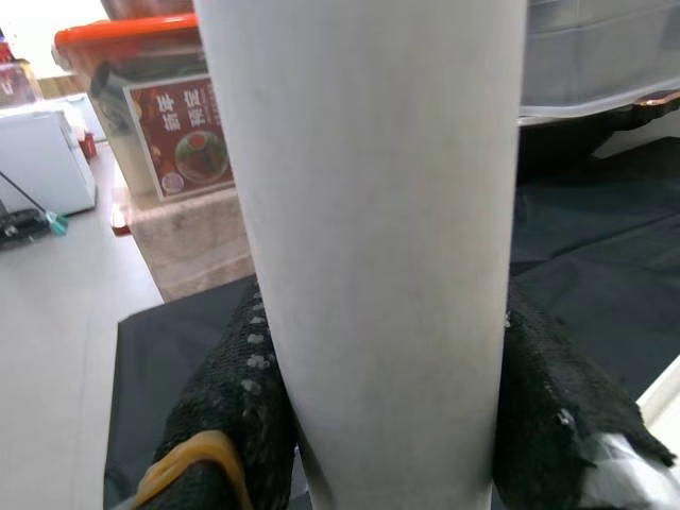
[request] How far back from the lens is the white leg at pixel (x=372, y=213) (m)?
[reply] about 0.053 m
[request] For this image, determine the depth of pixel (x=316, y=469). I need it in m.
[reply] about 0.070 m
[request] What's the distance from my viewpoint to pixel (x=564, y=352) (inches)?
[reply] about 2.5 in
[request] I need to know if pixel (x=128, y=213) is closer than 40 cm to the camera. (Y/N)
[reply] N
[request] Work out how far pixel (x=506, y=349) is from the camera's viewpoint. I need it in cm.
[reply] about 6.7 cm
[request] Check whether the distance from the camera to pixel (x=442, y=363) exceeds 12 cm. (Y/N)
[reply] N
